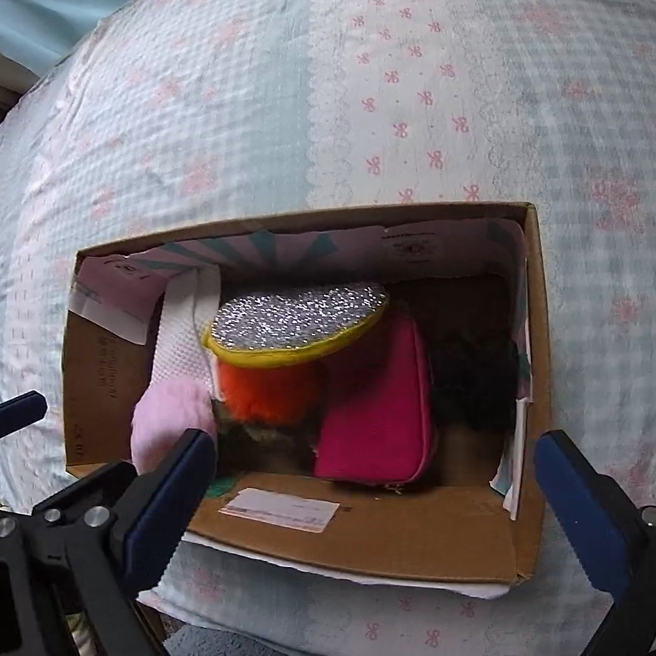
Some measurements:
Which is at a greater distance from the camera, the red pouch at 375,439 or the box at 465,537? The red pouch.
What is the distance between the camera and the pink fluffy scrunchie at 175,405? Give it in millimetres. Approx. 218 mm.
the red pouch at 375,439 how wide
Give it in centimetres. Approx. 5.7 cm.
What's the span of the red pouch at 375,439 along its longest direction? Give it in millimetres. Approx. 97 mm.
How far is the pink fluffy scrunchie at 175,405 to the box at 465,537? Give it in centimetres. Approx. 18.7 cm.
